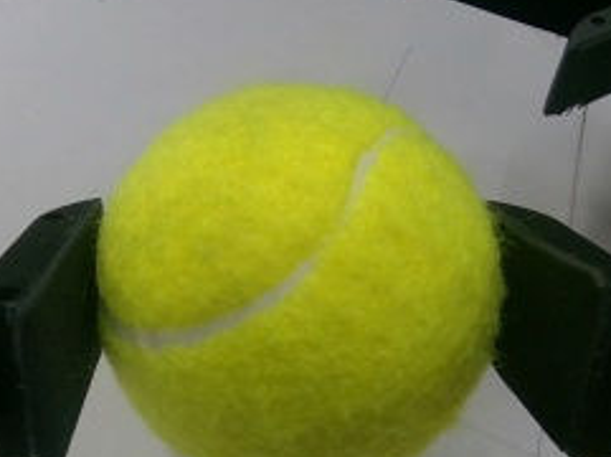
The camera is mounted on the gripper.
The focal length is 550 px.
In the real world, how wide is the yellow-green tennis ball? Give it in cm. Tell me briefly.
The width across the yellow-green tennis ball works out to 5.4 centimeters.
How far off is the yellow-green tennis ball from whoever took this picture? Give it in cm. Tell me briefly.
The range from the camera to the yellow-green tennis ball is 5.9 centimeters.
